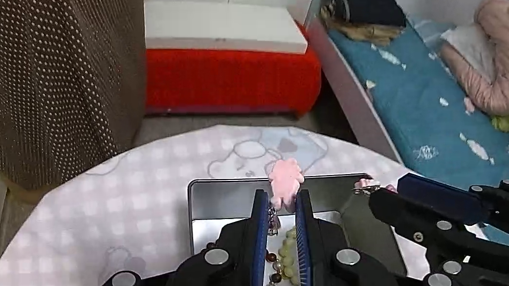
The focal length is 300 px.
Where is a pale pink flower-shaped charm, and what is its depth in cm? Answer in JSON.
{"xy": [286, 181], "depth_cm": 13.6}
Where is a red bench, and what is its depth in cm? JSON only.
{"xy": [227, 73], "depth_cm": 106.4}
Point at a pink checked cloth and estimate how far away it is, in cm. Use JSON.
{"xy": [85, 225], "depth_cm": 20.7}
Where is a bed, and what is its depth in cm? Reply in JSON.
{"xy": [428, 102], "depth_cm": 99.1}
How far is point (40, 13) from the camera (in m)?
0.337
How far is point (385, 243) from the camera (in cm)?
20.6
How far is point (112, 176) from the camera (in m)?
0.245
